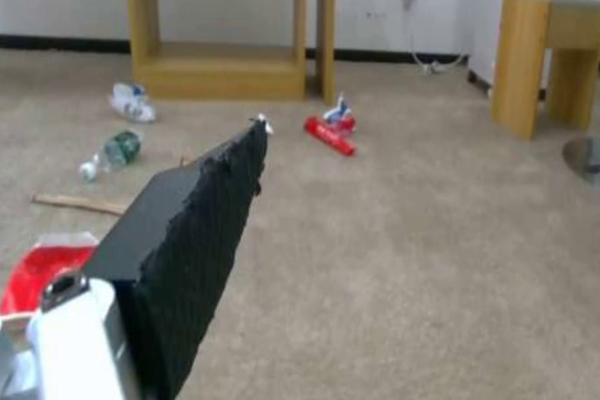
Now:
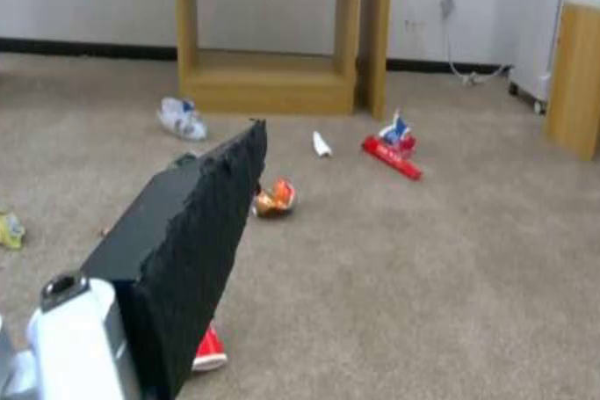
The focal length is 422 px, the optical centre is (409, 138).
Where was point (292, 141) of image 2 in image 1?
[237, 124]
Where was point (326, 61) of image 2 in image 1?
[282, 51]
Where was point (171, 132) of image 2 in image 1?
[121, 115]
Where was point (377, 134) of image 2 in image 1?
[321, 116]
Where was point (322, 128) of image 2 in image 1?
[270, 112]
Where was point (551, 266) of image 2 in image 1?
[458, 229]
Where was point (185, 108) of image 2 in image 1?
[135, 93]
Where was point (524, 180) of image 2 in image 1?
[457, 156]
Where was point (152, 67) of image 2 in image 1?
[117, 59]
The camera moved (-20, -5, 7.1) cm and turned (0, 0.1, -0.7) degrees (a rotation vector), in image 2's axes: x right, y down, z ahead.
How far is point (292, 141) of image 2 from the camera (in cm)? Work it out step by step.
Match in image 1: (237, 124)
Lens distortion: small
With the camera's turn undone = (237, 124) rotated by (0, -0.1, 0.7) degrees = (236, 122)
Shift in x = 236 - 292 = -56 px
Pixels from centre = 236 - 409 = -173 px
Depth = (focal length * move right - pixels from centre * move ahead) / shift = (422 * (-20) - (-173) * 7.1) / (-56) = (-8440 - (-1228.3)) / (-56) = -7211.7 / (-56) = 128.8 cm
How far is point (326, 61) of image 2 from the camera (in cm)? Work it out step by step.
Match in image 1: (282, 51)
Lens distortion: small, but non-square pixels can throw off triangulation
Estimated depth ≈ 178.4 cm
